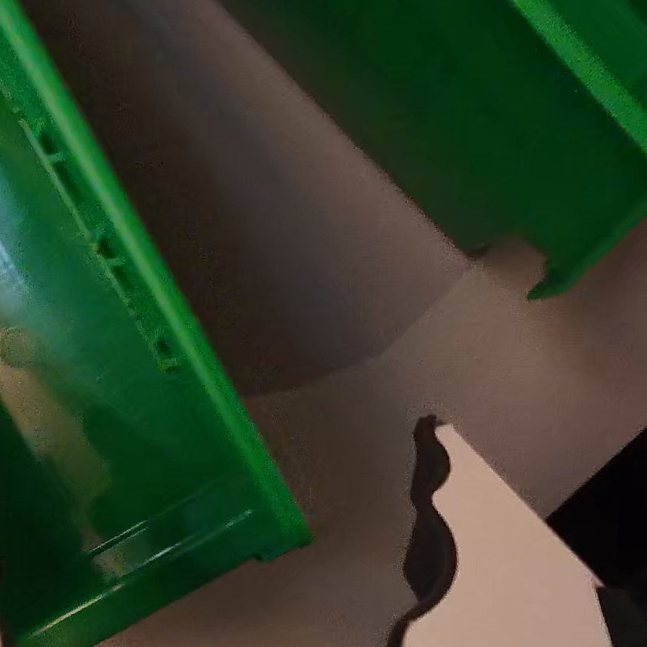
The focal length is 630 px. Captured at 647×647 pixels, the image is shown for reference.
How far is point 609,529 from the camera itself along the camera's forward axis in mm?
241

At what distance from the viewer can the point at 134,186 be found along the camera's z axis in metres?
0.21

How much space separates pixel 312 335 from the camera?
21.3cm

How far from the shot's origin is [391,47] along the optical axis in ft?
0.54

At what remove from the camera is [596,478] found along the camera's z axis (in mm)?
233

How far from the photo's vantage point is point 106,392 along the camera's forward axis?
19.3cm

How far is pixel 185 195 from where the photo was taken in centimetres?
21.1
